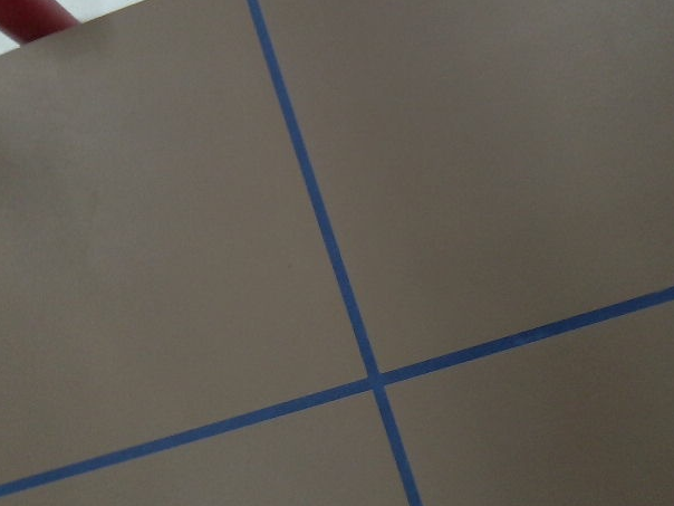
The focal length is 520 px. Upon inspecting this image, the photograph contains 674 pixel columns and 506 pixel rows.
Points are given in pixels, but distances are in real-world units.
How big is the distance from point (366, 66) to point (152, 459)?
38.4 centimetres

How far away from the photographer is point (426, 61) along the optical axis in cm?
45.0

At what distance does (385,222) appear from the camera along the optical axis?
1.436 feet

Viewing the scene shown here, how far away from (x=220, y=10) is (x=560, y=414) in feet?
1.489

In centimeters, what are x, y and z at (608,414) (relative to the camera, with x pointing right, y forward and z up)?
(21.1, 40.3, -12.5)

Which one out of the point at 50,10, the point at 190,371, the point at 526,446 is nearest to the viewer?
the point at 526,446

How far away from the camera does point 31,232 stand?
0.470 m

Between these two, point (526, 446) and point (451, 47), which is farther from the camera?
point (451, 47)

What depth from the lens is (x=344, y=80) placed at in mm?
455

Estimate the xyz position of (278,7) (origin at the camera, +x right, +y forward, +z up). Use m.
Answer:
(-0.053, 0.470, 0.223)

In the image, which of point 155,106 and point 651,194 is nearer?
point 651,194

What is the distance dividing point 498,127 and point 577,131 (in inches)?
2.52

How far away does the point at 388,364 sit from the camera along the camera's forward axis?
425 millimetres

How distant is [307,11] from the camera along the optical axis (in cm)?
46.6

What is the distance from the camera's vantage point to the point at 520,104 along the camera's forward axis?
1.436 ft

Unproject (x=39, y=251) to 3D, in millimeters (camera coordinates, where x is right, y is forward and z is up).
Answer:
(-269, 467, 1)

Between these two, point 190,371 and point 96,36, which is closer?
point 190,371

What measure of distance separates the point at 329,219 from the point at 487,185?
13.4 centimetres

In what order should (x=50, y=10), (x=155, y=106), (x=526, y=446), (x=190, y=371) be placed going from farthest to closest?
(x=50, y=10)
(x=155, y=106)
(x=190, y=371)
(x=526, y=446)

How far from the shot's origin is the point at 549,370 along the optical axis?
0.412 metres

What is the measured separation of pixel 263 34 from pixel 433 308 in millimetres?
287

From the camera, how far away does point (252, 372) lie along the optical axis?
43.5 cm

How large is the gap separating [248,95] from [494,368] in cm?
31.4
